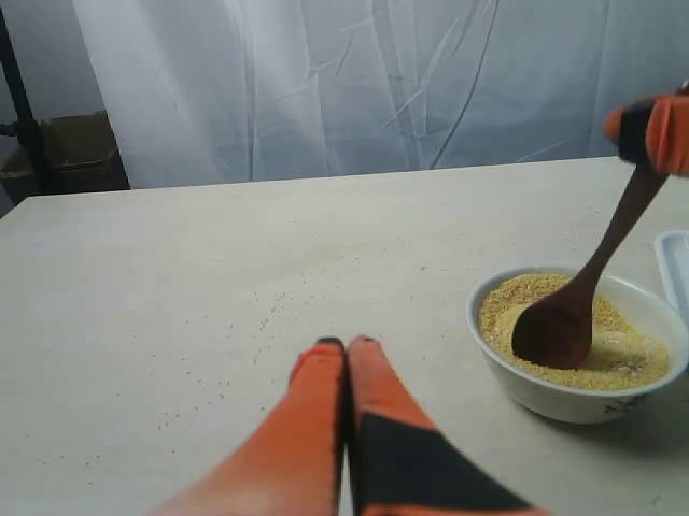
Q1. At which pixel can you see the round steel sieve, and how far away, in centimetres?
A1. This photo doesn't show any round steel sieve.

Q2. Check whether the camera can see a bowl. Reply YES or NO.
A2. YES

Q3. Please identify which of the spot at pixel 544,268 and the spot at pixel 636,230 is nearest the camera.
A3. The spot at pixel 544,268, by the look of it.

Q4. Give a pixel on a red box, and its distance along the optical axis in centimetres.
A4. There isn't a red box in this view.

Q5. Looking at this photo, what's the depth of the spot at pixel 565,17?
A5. 69.4 cm from the camera.

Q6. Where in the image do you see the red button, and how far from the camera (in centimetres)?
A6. There isn't a red button in this view.

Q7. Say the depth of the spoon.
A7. 34.1 cm, roughly.

